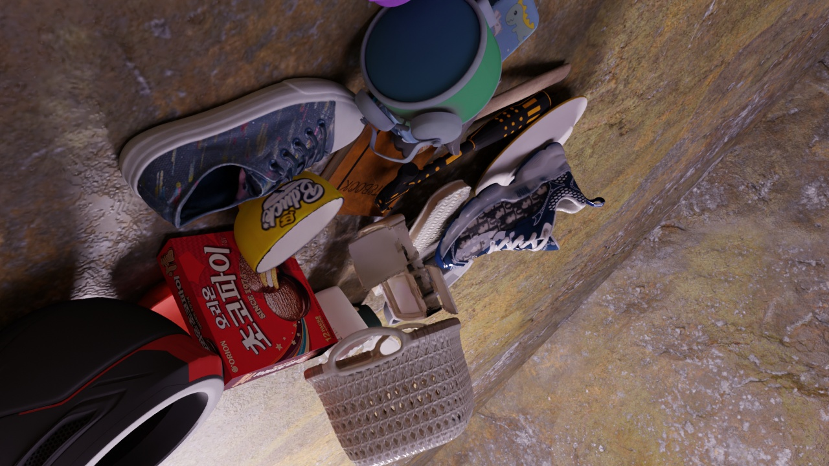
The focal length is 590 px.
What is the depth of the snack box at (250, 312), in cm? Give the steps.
Opposite edges: (211, 232), (273, 372)
True span across the view ≈ 15.9 cm
Span in pixels = sqrt((273 - 211)^2 + (372 - 232)^2) = 153 px
Distance = focal length * true span / span in pixels = 590 * 15.9 / 153 = 61.3 cm
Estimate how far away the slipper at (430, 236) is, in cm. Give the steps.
Opposite edges: (448, 182), (448, 286)
True span across the view ≈ 15.5 cm
Span in pixels = 286 - 182 = 104 px
Distance = focal length * true span / span in pixels = 590 * 15.5 / 104 = 87.9 cm
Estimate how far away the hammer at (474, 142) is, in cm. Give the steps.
Opposite edges: (374, 201), (547, 94)
True span across the view ≈ 27.1 cm
Span in pixels = sqrt((547 - 374)^2 + (201 - 94)^2) = 203 px
Distance = focal length * true span / span in pixels = 590 * 27.1 / 203 = 78.8 cm
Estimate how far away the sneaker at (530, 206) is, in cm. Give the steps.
Opposite edges: (442, 269), (573, 177)
True span across the view ≈ 24.1 cm
Span in pixels = sqrt((573 - 442)^2 + (269 - 177)^2) = 160 px
Distance = focal length * true span / span in pixels = 590 * 24.1 / 160 = 88.9 cm
